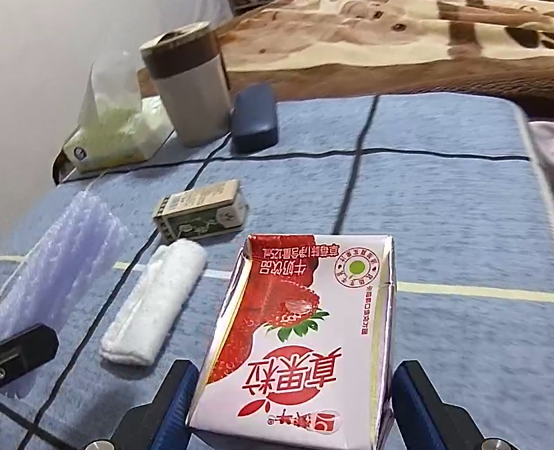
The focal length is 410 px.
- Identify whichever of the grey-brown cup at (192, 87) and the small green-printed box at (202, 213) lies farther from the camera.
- the grey-brown cup
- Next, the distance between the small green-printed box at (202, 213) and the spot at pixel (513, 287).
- about 8.9 inches
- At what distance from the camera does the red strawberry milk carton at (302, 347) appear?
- about 4.2 inches
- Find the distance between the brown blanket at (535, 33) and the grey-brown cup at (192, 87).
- about 29.1 inches
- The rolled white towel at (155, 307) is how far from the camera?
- about 10.1 inches
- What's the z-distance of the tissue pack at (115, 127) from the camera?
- about 18.6 inches
